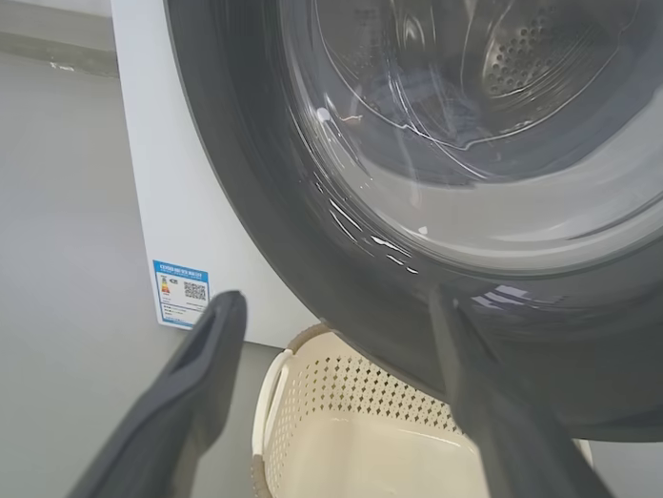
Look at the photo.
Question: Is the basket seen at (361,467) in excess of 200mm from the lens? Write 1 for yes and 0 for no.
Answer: 1

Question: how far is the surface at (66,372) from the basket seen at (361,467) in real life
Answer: 362mm

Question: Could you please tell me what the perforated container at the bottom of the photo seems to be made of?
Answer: Cream-coloured plastic

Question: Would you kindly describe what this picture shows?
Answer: A gripper's two dark fingers reach toward the round, dark-rimmed door of a white front-loading washing machine, with a cream perforated basket below it on a grey floor.

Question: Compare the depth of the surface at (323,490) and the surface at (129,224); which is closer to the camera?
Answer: the surface at (323,490)

